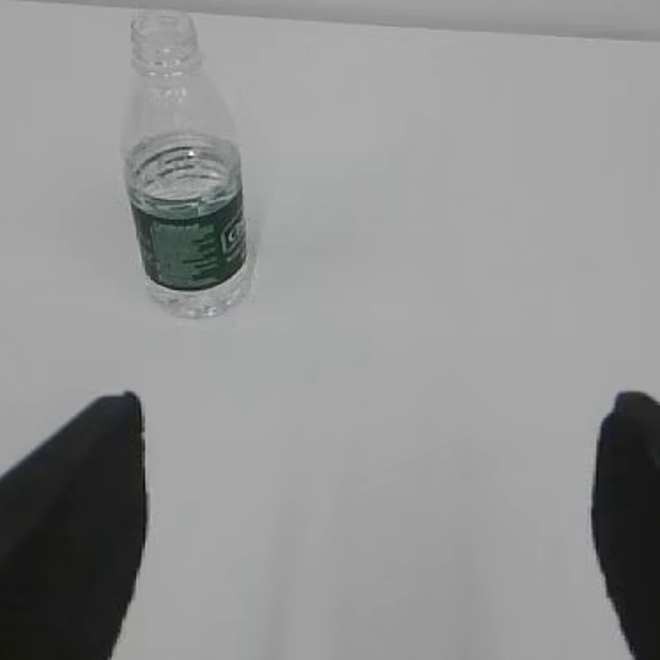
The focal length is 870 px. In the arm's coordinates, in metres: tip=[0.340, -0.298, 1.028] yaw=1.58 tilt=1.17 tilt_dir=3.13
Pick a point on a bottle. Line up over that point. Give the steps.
Bottle: pixel (181, 151)
Going straight down, the gripper lands: below the picture
Error right in the picture ≈ -0.079 m
Error up in the picture ≈ 0.266 m
Picture right, in the arm's axes = (cos(yaw), sin(yaw)) = (cos(1.58), sin(1.58)) = (-0.009, 1.000)
Picture up, in the arm's axes = (-sin(yaw), cos(yaw)) = (-1.000, -0.009)
Move = error right · picture right + error up · picture up = -0.079 · (-0.009, 1.000) + 0.266 · (-1.000, -0.009) = (-0.265, -0.081) m
Goal = tip + move = (0.340, -0.298) + (-0.265, -0.081) = (0.075, -0.379) m
Length of the move = √((-0.265)² + (-0.081)²) = 0.277 m
Lined up before moving (within 0.02 m)? 0.277 ≥ 0.02, so no
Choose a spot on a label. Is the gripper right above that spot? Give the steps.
Label: pixel (191, 255)
Going straight down, the gripper lands: below the picture
Error right in the picture ≈ -0.076 m
Error up in the picture ≈ 0.247 m
Picture right, in the arm's axes = (cos(yaw), sin(yaw)) = (cos(1.58), sin(1.58)) = (-0.009, 1.000)
Picture up, in the arm's axes = (-sin(yaw), cos(yaw)) = (-1.000, -0.009)
Move = error right · picture right + error up · picture up = -0.076 · (-0.009, 1.000) + 0.247 · (-1.000, -0.009) = (-0.246, -0.078) m
Goal = tip + move = (0.340, -0.298) + (-0.246, -0.078) = (0.094, -0.376) m
Length of the move = √((-0.246)² + (-0.078)²) = 0.258 m
Lined up (within 0.02 m)? 0.258 ≥ 0.02, so no
